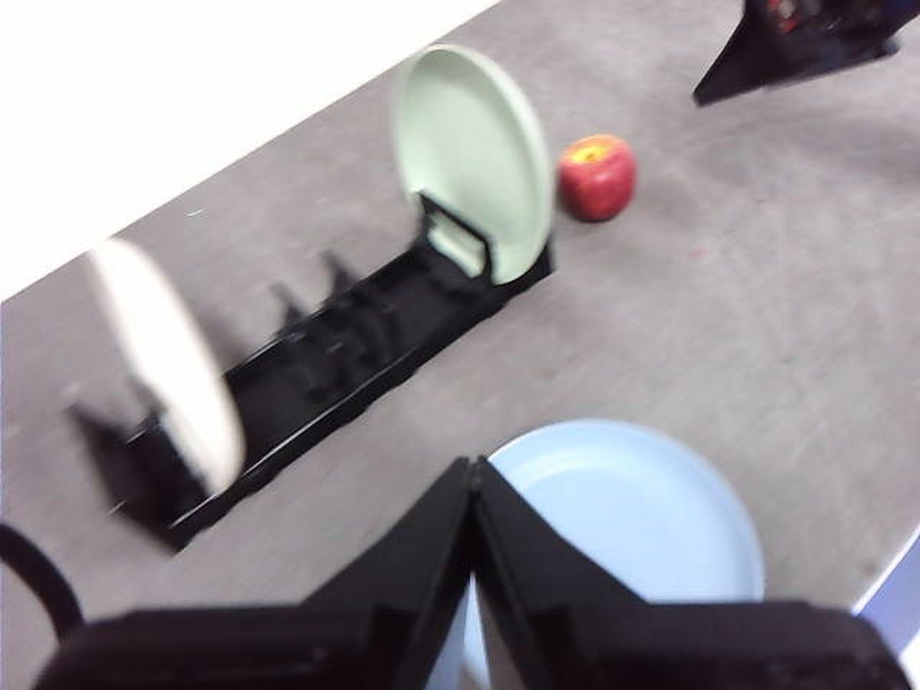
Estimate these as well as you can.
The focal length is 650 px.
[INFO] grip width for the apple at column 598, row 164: 68mm
